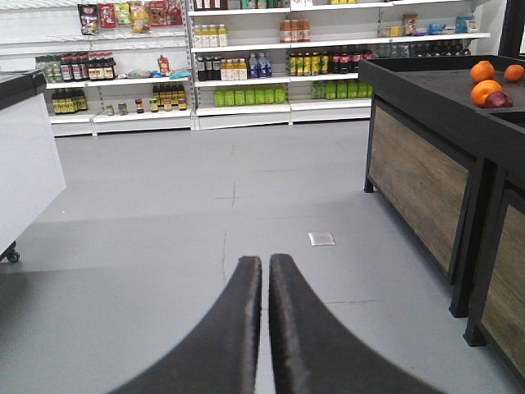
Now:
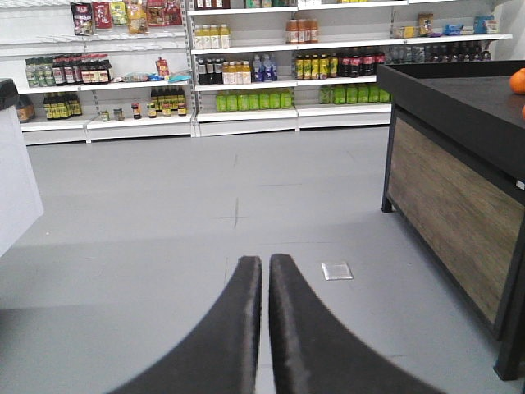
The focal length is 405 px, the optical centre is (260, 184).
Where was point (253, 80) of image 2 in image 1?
[249, 77]
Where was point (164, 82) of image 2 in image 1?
[165, 78]
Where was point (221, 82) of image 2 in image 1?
[219, 78]
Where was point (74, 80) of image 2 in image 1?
[81, 76]
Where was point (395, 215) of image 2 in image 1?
[376, 194]
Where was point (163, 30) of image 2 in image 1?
[165, 30]
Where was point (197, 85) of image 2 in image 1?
[196, 82]
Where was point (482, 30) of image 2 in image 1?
[463, 30]
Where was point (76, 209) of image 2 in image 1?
[88, 192]
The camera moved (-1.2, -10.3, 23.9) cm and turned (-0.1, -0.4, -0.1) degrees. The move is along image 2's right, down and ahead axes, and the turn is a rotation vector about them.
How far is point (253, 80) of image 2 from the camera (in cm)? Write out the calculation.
Match in image 1: (249, 77)
Lens distortion: small
Corrected for the turn = (249, 77) rotated by (0.1, 0.4, 0.1) degrees = (252, 76)
Parallax in y = 76 - 80 = -4 px, too small to triangulate
Estimated depth: about 362.9 cm
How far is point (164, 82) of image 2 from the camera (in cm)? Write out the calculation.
Match in image 1: (165, 78)
Lens distortion: small
Corrected for the turn = (165, 78) rotated by (0.1, 0.4, 0.1) degrees = (168, 77)
Parallax in y = 77 - 82 = -5 px, too small to triangulate
Estimated depth: about 351.2 cm
